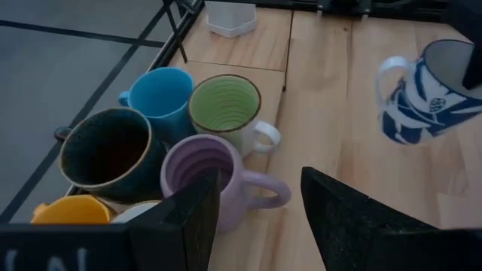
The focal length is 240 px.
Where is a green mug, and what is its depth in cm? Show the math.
Position in the image: (224, 100)
Opposite edges: (211, 78), (248, 153)
Span in pixels = √((248 - 211)² + (153 - 78)²) = 84 px
Physical span ≈ 11.3 cm
Depth = focal length · physical span / span in pixels = 240 · 11.3 / 84 = 32.3 cm
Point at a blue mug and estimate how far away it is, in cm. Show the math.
Position in the image: (431, 104)
Opposite edges: (417, 60), (443, 132)
Span in pixels = √((443 - 417)² + (132 - 60)²) = 77 px
Physical span ≈ 8.8 cm
Depth = focal length · physical span / span in pixels = 240 · 8.8 / 77 = 27.4 cm
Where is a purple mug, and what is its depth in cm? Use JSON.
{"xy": [203, 153], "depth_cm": 28.0}
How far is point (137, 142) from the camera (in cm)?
31.2
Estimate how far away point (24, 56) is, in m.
2.06
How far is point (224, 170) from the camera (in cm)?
30.0
